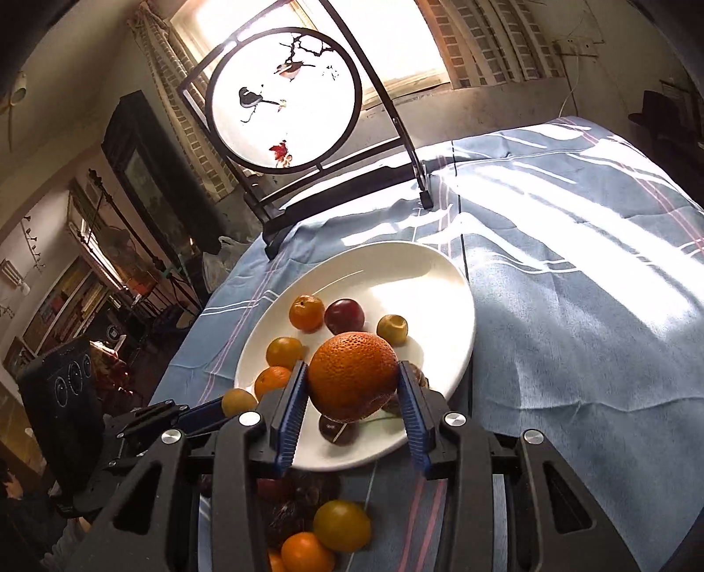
Prompt: How far off is the spot at pixel column 463, row 184 from whoever took this picture?
Response: 41 centimeters

Prompt: Tell me the distance from the camera to the spot at pixel column 570, row 423.
Response: 12 centimeters

Prompt: depth of the spot at pixel column 408, row 453
Response: 17 centimeters

Prompt: Distance from the spot at pixel column 328, row 262 to the spot at pixel column 350, row 416?
Response: 26 centimeters

